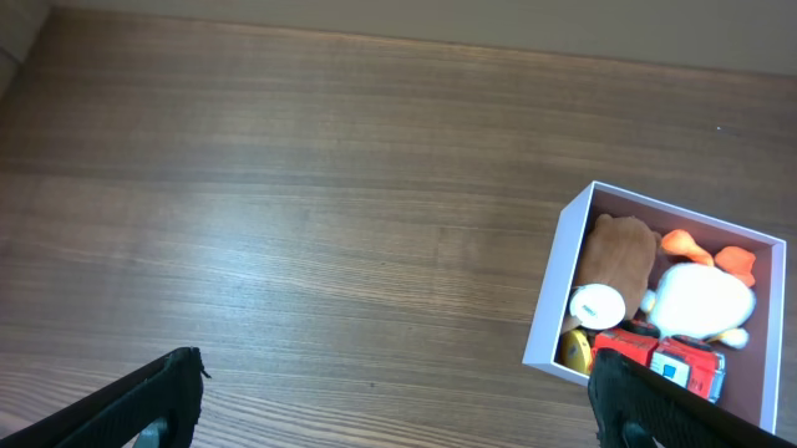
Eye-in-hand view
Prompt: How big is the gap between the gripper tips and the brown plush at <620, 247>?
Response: roughly 37.6 cm

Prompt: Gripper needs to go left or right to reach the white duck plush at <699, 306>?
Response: I'd say right.

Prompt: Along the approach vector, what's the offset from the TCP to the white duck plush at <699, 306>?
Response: Still 25.3 cm.

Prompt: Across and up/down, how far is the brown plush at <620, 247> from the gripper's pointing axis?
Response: To center the brown plush at <620, 247> on the tool axis, the gripper moves 22.0 cm right and 12.3 cm down.

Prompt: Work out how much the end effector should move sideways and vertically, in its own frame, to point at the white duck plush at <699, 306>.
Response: The gripper should go 30.0 cm right and 17.7 cm down.

